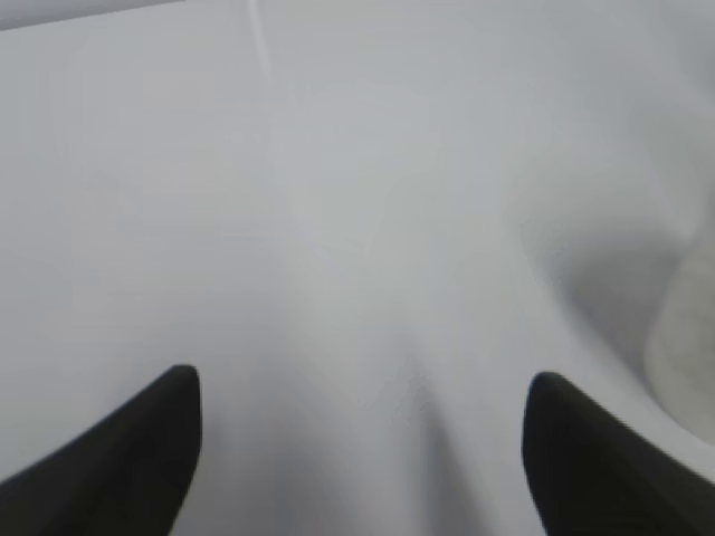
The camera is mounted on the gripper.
Which is the more distant of the spot at (677, 332) and the spot at (213, 213)?
A. the spot at (677, 332)
B. the spot at (213, 213)
B. the spot at (213, 213)

How much more remote from the camera is the spot at (619, 65) than the spot at (21, 233)?
A. 4 centimetres
B. 12 centimetres
C. 7 centimetres
C. 7 centimetres

Could you estimate how far the spot at (141, 79) is from the camera?
A. 52 centimetres
B. 80 centimetres
C. 34 centimetres
C. 34 centimetres

Does the spot at (12, 87) lie farther from the camera than the spot at (512, 487)?
A. No
B. Yes
B. Yes

Measure the straight-line distance from the spot at (677, 332) to the spot at (619, 65).
A. 22 centimetres
B. 44 centimetres
C. 11 centimetres
D. 88 centimetres
A. 22 centimetres

